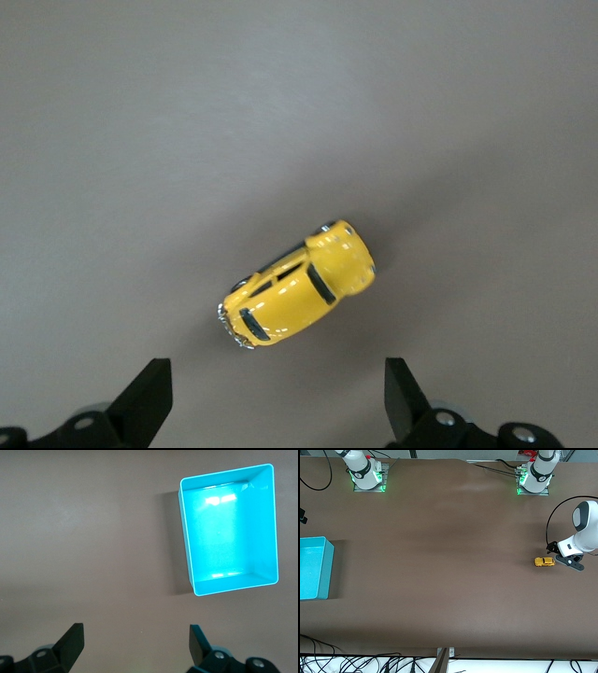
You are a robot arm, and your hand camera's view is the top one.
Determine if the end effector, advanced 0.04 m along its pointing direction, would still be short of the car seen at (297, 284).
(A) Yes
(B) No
A
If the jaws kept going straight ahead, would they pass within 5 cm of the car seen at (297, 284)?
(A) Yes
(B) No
A
